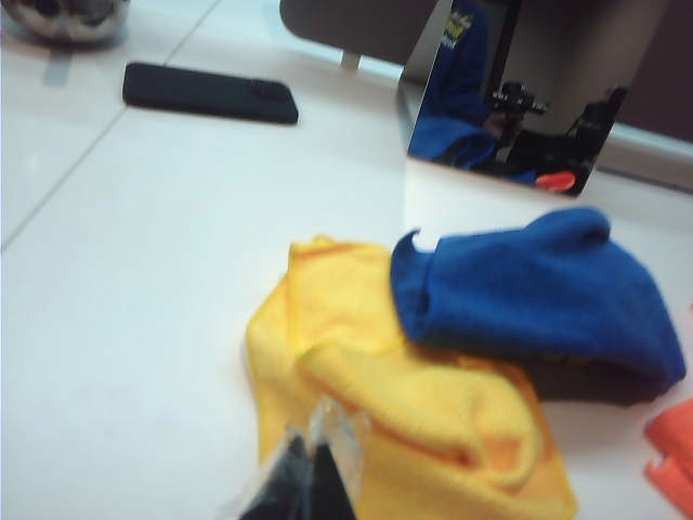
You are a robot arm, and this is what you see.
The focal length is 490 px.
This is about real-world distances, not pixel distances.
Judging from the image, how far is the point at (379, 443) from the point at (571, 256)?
0.180 m
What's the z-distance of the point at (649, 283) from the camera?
0.402 m
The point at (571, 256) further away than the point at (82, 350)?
yes
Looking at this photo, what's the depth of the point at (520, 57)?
0.483 m
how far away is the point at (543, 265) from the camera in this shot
0.295 m
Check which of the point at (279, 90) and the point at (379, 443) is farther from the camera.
the point at (279, 90)
